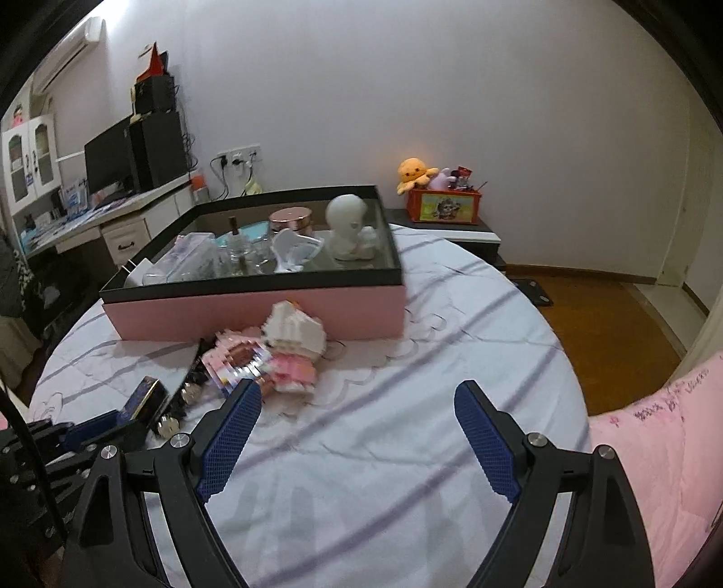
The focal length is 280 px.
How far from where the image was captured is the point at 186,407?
15.2 centimetres

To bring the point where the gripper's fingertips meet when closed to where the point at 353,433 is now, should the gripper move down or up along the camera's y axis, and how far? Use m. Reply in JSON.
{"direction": "down", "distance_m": 0.031}

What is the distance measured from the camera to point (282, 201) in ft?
1.156

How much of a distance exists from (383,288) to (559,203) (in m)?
1.729

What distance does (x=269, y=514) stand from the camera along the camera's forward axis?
4.09 inches

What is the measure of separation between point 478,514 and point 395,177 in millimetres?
1374

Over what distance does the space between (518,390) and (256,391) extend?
157mm

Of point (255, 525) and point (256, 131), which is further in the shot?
point (256, 131)

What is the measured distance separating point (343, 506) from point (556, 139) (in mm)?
1762

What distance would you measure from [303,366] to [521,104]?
158.8 cm

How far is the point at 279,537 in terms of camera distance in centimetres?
9.5

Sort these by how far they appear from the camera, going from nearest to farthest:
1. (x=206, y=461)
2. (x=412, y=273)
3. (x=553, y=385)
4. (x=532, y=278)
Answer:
(x=206, y=461) < (x=553, y=385) < (x=412, y=273) < (x=532, y=278)

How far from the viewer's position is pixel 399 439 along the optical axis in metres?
0.138

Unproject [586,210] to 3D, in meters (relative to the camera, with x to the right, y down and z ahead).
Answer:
(1.474, -0.641, 1.249)

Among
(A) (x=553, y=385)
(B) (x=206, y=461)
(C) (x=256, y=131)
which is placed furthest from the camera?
(C) (x=256, y=131)

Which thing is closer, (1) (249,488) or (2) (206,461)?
(2) (206,461)

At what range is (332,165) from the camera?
1209 mm

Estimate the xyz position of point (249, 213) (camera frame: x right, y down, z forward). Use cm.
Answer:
(-15.3, -13.7, 35.7)

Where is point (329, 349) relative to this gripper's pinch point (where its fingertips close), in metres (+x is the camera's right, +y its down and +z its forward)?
(-0.021, -0.009, 0.065)

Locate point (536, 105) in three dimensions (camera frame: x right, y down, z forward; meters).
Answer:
(0.935, -1.066, 0.920)

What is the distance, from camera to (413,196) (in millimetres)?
1125

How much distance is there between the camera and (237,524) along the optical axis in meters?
0.098

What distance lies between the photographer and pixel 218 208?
1.154ft

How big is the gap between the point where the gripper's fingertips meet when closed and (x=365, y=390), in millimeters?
39

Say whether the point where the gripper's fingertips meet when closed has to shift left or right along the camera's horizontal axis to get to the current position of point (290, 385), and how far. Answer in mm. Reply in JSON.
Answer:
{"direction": "left", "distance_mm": 38}

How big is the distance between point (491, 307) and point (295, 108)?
1.288m

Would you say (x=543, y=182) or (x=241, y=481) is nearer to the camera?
(x=241, y=481)
